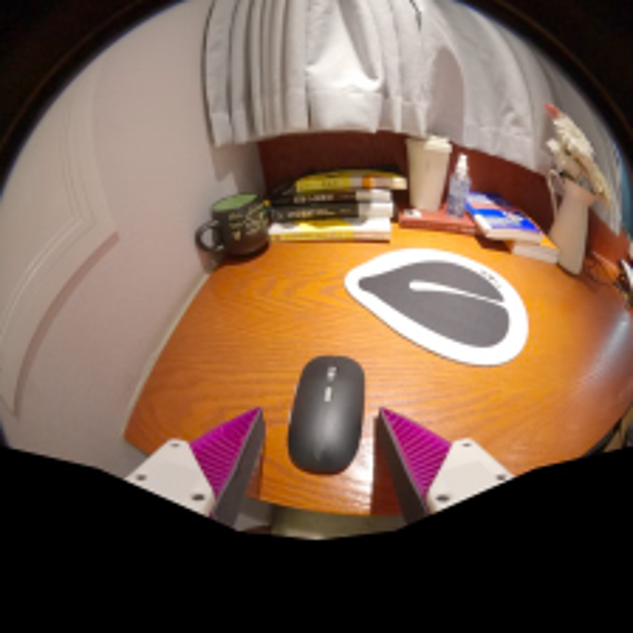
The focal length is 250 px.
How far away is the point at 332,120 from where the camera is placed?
0.855 feet

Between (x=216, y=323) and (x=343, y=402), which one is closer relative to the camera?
(x=343, y=402)

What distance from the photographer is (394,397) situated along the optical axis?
212 mm

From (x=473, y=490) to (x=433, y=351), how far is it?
196 mm

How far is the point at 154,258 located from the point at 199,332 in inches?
4.53

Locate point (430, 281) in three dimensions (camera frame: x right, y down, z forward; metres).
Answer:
(0.157, -0.048, 0.314)

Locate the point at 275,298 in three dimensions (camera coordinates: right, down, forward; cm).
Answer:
(-5.5, -2.3, 32.4)

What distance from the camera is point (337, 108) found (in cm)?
24.8

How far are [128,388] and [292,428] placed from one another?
209 millimetres

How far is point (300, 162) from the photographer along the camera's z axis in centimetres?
51.5

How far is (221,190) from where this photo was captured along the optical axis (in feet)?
1.282

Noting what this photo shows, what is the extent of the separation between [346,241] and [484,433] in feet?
1.163

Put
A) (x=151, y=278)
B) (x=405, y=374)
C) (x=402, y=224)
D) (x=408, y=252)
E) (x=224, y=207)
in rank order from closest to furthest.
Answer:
(x=405, y=374) → (x=151, y=278) → (x=224, y=207) → (x=408, y=252) → (x=402, y=224)

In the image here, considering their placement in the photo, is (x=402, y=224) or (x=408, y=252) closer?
(x=408, y=252)

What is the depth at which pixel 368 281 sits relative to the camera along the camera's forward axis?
325 mm

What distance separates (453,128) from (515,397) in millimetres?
497

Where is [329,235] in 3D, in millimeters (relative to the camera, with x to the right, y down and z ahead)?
(21, -136, 406)

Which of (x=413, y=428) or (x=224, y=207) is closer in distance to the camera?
(x=413, y=428)

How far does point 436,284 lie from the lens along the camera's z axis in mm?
310

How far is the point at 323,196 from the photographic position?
0.409 meters

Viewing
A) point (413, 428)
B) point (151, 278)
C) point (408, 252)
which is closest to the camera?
point (413, 428)

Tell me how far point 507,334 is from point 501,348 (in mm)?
28

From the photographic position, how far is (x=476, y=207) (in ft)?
1.319
